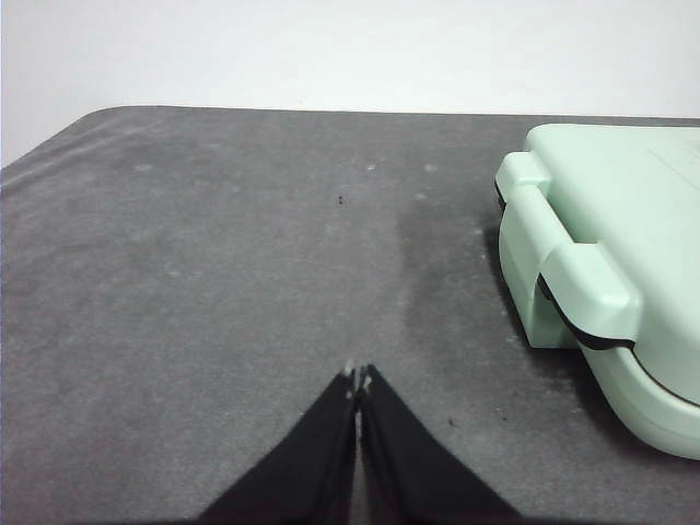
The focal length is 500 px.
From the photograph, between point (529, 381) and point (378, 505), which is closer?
point (378, 505)

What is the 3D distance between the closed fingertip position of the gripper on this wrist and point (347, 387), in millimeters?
18

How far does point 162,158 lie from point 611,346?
0.478m

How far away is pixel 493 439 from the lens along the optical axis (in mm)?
247

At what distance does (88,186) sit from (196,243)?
0.163m

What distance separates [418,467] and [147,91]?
721 mm

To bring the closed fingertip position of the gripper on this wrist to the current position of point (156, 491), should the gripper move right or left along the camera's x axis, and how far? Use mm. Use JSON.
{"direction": "left", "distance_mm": 90}

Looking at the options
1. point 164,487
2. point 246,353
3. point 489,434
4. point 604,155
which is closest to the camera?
point 164,487

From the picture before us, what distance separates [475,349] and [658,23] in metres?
0.575

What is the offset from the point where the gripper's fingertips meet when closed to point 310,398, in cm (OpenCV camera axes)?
(-2.7, 4.3, 14.3)

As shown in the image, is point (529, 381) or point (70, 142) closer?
point (529, 381)

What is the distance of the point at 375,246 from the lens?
1.290 feet

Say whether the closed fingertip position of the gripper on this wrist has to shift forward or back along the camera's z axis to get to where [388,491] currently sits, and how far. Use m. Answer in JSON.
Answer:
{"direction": "back", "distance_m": 0.042}

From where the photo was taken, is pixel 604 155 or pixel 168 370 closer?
pixel 168 370

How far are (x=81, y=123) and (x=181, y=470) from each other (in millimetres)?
559

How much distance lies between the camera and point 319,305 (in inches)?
13.04

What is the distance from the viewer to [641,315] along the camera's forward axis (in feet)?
0.694

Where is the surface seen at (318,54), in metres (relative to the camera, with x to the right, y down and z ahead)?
(-0.052, -0.274, 0.653)

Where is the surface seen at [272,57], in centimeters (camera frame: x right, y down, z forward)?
(-11.2, -27.0, 65.5)

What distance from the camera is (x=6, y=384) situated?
0.889 feet

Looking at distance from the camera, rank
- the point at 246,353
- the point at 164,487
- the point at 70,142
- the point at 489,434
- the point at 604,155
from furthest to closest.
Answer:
1. the point at 70,142
2. the point at 604,155
3. the point at 246,353
4. the point at 489,434
5. the point at 164,487

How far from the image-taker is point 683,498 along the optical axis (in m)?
0.221

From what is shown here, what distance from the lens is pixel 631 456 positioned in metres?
0.239

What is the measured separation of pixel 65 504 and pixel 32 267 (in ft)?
0.691

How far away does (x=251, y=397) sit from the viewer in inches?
10.48

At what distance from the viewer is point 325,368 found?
285 millimetres

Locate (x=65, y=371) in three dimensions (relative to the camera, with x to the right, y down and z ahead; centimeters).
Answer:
(-16.4, 6.1, 28.0)
